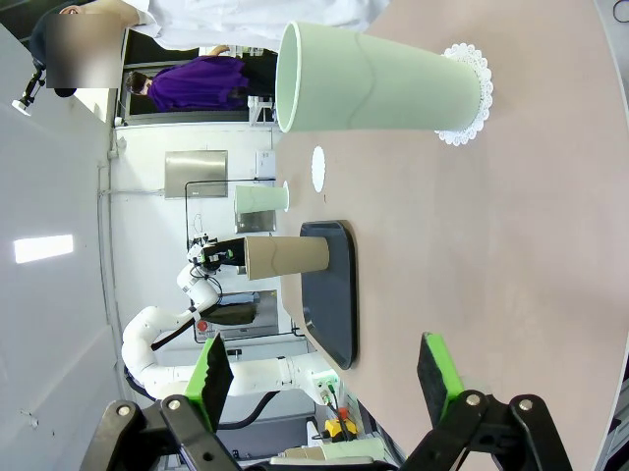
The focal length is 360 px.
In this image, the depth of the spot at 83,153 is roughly 323.7 cm.
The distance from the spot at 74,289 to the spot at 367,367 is 346.5 cm.
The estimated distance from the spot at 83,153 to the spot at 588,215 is 425.6 cm.
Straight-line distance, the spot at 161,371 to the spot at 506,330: 102.8 cm.
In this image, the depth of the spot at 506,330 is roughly 25.2 cm.
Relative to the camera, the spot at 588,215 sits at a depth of 17.7 cm.
